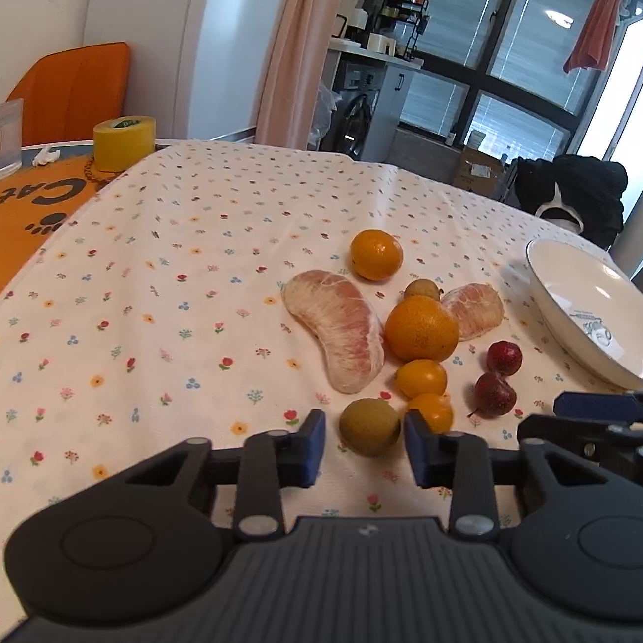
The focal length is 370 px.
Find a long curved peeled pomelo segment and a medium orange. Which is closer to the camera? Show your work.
Long curved peeled pomelo segment: pixel (319, 298), depth ≈ 21.8 cm
Medium orange: pixel (377, 255), depth ≈ 25.3 cm
Comparison: 21.8 < 25.3
Closer to the camera: long curved peeled pomelo segment
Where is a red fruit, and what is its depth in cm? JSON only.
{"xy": [503, 358], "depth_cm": 22.0}
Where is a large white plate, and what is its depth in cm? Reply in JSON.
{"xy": [594, 311], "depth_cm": 33.3}
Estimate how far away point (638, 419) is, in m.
0.15
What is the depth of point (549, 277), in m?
0.33
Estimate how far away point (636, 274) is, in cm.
107.2
